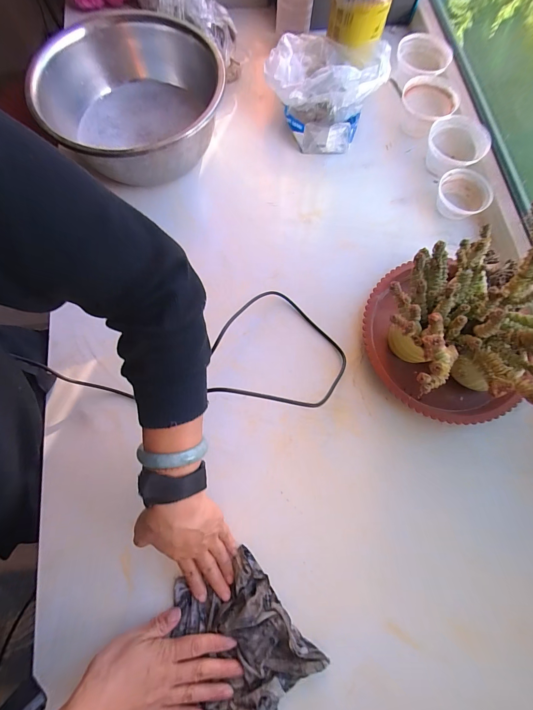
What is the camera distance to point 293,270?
497 mm

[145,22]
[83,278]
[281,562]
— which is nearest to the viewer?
[83,278]

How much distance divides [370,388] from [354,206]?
0.300m

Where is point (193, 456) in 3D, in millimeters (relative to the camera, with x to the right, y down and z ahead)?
(-66, 92, 279)

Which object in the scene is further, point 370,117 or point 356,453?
point 370,117

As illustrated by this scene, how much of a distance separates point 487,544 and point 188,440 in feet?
1.381

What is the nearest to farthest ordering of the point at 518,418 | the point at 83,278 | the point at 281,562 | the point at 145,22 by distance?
the point at 83,278 → the point at 281,562 → the point at 518,418 → the point at 145,22

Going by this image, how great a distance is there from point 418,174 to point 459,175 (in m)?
0.067

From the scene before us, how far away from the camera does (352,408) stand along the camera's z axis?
442 millimetres

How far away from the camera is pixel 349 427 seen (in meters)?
0.434

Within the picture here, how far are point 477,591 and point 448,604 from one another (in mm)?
42

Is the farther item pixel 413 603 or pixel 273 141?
pixel 273 141

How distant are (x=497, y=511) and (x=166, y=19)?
88.6 cm

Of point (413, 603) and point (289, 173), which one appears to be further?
point (289, 173)

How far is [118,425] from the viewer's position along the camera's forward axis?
0.434 meters

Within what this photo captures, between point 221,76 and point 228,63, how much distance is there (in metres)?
0.161

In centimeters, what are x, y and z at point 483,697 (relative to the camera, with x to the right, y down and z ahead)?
(25.1, 39.6, 35.7)

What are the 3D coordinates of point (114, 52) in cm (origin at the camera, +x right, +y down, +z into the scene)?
(-25.0, -49.8, 50.8)

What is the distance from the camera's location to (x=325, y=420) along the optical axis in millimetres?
434

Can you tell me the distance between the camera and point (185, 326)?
242 millimetres

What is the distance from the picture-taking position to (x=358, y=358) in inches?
18.28

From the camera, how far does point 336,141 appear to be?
0.536 metres

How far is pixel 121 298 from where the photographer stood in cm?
21.8
